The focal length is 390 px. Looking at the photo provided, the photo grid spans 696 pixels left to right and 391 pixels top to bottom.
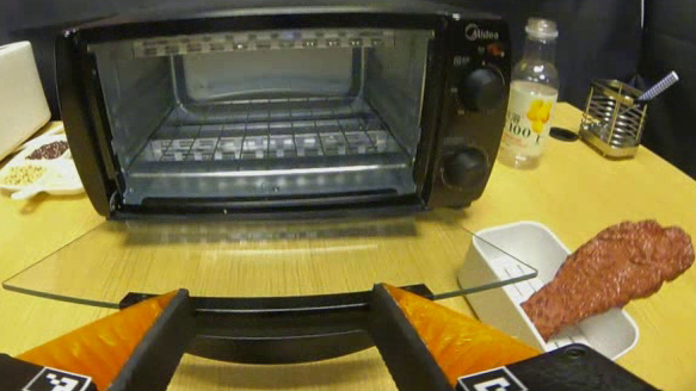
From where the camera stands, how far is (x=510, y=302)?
7.78 inches

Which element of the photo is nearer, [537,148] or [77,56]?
[77,56]

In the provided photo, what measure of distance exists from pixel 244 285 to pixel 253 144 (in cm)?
15.9

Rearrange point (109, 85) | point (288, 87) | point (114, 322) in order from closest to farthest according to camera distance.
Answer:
point (114, 322)
point (109, 85)
point (288, 87)

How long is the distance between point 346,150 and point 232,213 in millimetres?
119

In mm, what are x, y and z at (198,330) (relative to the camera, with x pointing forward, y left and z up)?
(144, 59, -68)

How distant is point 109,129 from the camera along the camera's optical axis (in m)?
0.239

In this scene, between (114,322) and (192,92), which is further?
(192,92)

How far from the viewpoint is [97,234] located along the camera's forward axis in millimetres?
280

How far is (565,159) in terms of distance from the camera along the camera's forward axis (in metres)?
0.423

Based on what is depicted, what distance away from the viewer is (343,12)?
20.7 centimetres

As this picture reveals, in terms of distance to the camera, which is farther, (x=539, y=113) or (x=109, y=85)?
(x=539, y=113)

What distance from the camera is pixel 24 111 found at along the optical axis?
378 millimetres

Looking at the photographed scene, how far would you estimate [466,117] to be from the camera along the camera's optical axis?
0.849 feet

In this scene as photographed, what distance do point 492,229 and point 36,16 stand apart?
2.349 ft

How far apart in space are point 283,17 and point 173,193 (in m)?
0.179

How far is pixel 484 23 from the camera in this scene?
21.8 cm

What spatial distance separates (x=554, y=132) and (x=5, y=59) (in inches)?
30.37

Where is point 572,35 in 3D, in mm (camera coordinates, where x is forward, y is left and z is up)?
(638, -494, 347)

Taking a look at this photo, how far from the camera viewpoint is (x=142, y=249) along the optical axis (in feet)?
0.894

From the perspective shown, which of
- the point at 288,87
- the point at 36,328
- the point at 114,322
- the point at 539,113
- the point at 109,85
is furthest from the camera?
the point at 288,87

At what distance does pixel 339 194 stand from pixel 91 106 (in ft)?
0.663

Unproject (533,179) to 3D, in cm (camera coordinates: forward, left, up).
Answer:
(38.5, -20.4, 1.2)
